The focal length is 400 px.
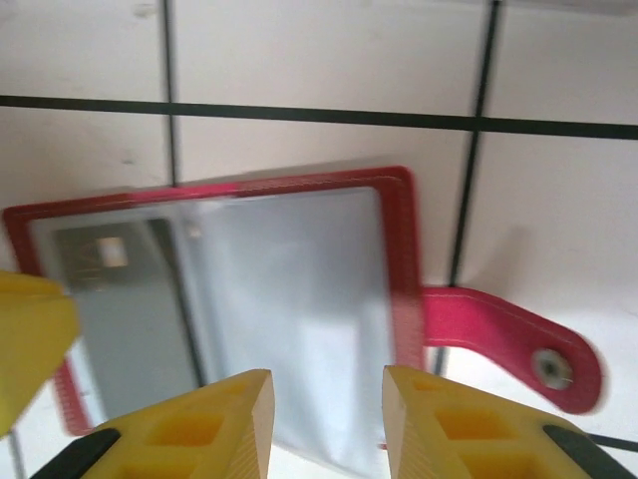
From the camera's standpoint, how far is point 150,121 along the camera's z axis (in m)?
0.136

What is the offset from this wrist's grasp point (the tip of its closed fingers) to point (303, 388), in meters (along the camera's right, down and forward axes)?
(-0.008, 0.019, 0.053)

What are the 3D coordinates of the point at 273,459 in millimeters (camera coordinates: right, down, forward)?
(-19, 91, 166)

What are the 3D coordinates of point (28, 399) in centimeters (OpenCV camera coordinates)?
(-7.9, 4.3, 10.6)

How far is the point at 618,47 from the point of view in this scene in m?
0.102

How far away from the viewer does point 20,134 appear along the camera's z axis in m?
0.149

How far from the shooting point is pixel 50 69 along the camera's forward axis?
139mm

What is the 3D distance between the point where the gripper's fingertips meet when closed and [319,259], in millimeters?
50

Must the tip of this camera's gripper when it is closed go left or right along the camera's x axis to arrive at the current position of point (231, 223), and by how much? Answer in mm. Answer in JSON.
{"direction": "left", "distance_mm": 33}

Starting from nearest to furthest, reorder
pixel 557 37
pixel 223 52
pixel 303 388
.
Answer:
pixel 557 37 < pixel 223 52 < pixel 303 388

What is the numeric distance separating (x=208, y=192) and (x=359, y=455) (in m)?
0.117

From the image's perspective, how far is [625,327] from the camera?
0.121 meters

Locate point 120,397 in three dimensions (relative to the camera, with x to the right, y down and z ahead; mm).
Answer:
(-86, 66, 168)

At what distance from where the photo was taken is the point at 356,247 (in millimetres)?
131

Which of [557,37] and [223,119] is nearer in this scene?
[557,37]

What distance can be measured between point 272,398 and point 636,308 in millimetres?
112

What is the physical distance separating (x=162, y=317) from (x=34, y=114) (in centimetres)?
9.0

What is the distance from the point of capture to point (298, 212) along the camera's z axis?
13.3 centimetres

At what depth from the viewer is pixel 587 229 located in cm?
11.6

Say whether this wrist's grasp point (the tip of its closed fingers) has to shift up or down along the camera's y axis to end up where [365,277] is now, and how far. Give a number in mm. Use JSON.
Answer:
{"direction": "up", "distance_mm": 23}

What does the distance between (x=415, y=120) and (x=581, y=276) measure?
7.0 cm

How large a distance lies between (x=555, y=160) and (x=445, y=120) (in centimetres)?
3.4

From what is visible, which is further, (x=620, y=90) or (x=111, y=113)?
(x=111, y=113)

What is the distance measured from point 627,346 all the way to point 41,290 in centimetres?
19.1

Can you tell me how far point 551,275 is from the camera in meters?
0.122

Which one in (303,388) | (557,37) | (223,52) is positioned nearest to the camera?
(557,37)
